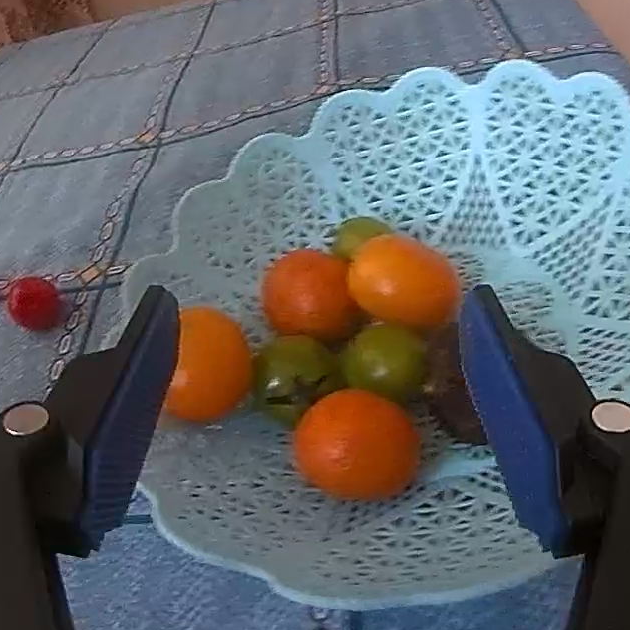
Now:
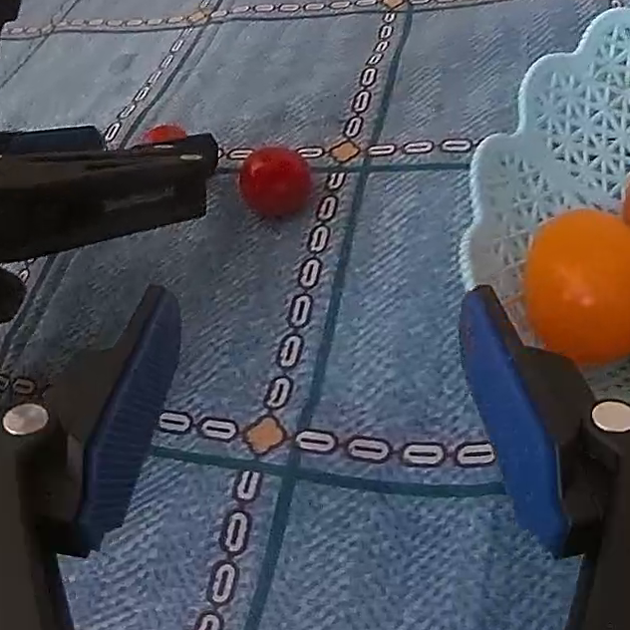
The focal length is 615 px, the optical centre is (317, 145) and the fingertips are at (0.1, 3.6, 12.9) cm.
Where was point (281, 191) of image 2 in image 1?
[34, 310]
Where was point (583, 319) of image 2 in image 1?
[175, 394]
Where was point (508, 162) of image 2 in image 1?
[161, 276]
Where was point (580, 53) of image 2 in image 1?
[231, 178]
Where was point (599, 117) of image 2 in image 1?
[254, 226]
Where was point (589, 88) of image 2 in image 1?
[242, 204]
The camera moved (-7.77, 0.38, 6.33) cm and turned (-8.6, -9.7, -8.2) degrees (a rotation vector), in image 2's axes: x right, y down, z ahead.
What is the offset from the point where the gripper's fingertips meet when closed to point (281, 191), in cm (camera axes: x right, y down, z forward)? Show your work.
Match in image 1: (34, 310)
Lens distortion: too large to triangulate
Estimated depth ≈ 21.7 cm
Right of the camera = (x - centre x) * depth / focal length = (281 - 317) * 21.7 / 615 = -1.3 cm
Down from the camera = (y - centre y) * depth / focal length = (191 - 145) * 21.7 / 615 = 1.6 cm
From the fingertips = (right, down, depth) - fingertips = (-1.3, 1.6, 21.7) - (0.1, 3.6, 12.9) = (-1.4, -2.0, 8.8) cm
Between the fingers? no
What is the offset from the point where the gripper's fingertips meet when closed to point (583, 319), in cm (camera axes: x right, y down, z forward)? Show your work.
Match in image 1: (175, 394)
Lens distortion: too large to triangulate
Estimated depth ≈ 12.0 cm
Right of the camera ≈ 5.8 cm
Down from the camera ≈ 3.8 cm
From the fingertips = (right, down, depth) - fingertips = (5.8, 3.8, 12.0) - (0.1, 3.6, 12.9) = (5.7, 0.2, -0.9) cm
Between the fingers? no
